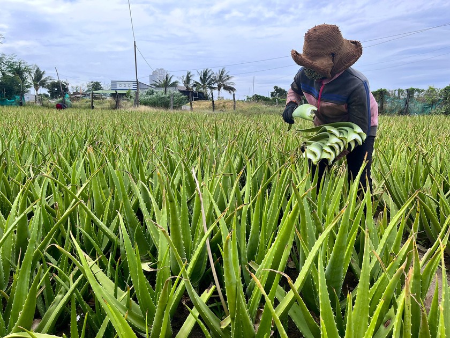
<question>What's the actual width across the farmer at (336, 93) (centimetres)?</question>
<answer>It measures about 50 cm.</answer>
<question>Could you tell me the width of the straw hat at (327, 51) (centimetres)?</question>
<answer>Just about 39 cm.</answer>
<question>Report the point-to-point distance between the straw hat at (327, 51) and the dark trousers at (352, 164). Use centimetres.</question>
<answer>It comes to 79 cm.</answer>
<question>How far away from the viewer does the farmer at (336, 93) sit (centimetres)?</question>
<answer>229 cm or so.</answer>
